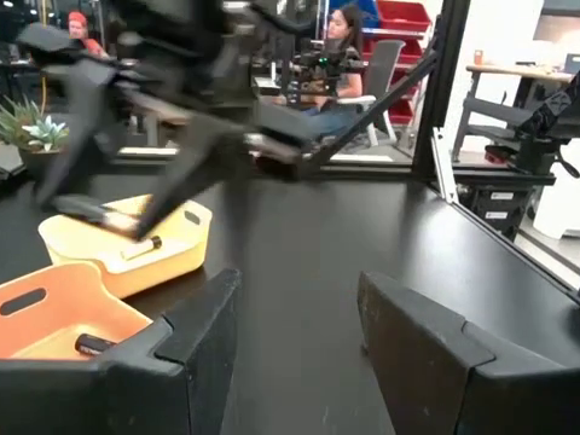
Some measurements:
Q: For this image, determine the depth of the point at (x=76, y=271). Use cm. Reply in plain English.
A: The depth is 30.1 cm.
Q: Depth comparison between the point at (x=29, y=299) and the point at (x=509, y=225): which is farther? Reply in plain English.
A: The point at (x=509, y=225) lies farther out.
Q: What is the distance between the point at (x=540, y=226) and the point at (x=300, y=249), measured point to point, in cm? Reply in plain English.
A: I get 237.2 cm.
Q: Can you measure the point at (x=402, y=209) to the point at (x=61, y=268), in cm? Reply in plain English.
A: approx 47.4 cm
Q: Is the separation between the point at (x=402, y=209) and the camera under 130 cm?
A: Yes.
